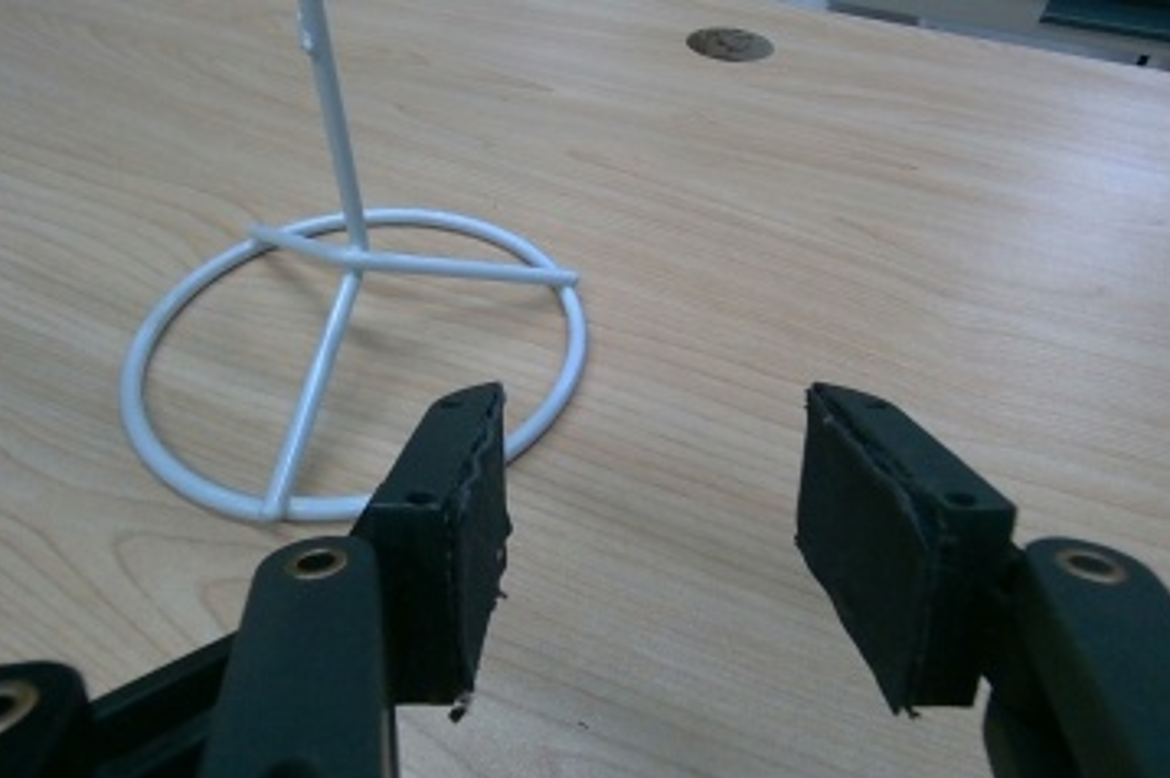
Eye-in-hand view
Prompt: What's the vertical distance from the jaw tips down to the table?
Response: about 6.5 centimetres

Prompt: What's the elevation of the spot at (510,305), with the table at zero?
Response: about 0.0 centimetres

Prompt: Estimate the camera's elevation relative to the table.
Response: about 15.1 centimetres

